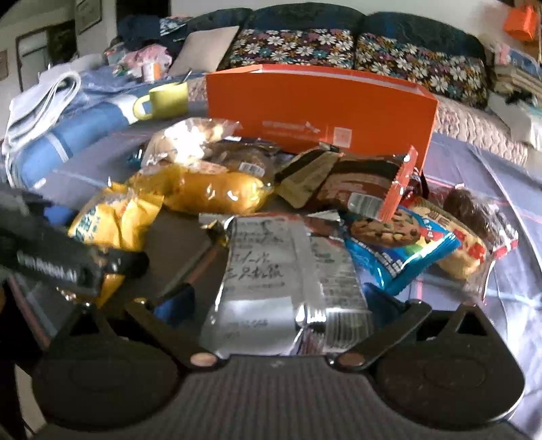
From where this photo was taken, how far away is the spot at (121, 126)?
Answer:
Approx. 78.4 centimetres
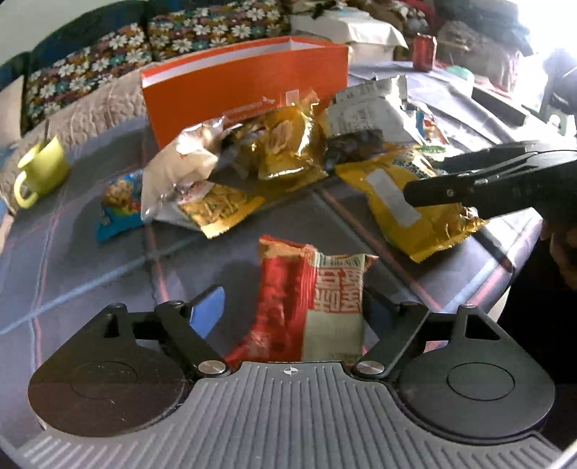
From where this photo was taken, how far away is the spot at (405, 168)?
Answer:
Approx. 20.4 centimetres
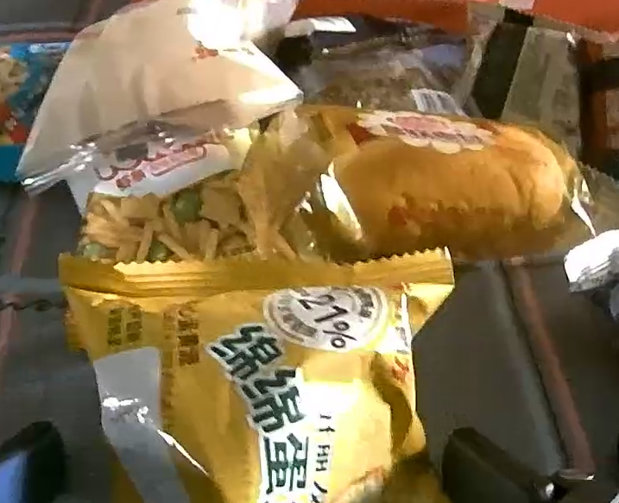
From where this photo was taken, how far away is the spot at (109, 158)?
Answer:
Approx. 18.8 centimetres
